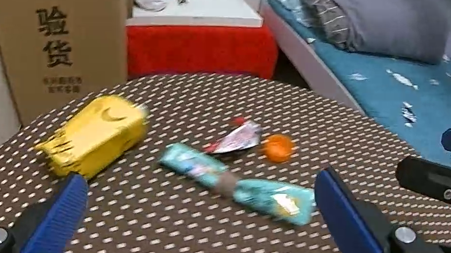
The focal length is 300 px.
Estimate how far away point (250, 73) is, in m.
1.567
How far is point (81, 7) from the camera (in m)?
0.840
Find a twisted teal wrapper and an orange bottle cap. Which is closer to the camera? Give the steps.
Twisted teal wrapper: pixel (236, 183), depth ≈ 24.6 cm
Orange bottle cap: pixel (277, 148), depth ≈ 29.4 cm
Comparison: 24.6 < 29.4
Closer to the camera: twisted teal wrapper
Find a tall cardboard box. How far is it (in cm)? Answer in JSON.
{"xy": [57, 15], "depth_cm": 83.5}
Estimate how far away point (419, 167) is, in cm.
12.0
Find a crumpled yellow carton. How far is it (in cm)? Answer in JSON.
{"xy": [94, 138], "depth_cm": 23.3}
